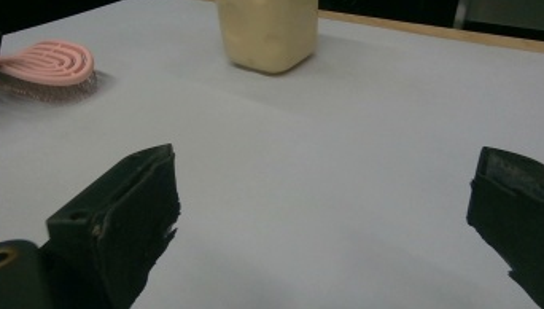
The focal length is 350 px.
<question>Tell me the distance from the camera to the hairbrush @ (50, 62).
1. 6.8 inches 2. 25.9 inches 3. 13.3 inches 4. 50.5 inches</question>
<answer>3</answer>
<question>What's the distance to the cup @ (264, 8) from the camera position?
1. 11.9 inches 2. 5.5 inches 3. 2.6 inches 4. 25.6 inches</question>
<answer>1</answer>
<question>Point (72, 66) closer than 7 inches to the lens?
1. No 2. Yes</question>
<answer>1</answer>
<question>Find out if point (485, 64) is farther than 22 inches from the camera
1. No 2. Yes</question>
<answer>1</answer>
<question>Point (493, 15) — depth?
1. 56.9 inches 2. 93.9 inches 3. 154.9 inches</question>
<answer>1</answer>
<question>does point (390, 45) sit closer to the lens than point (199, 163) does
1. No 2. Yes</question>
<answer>1</answer>
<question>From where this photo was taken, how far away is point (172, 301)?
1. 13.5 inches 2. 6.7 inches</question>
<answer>2</answer>
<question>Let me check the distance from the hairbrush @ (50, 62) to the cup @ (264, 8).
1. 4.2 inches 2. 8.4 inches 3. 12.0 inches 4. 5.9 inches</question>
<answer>2</answer>
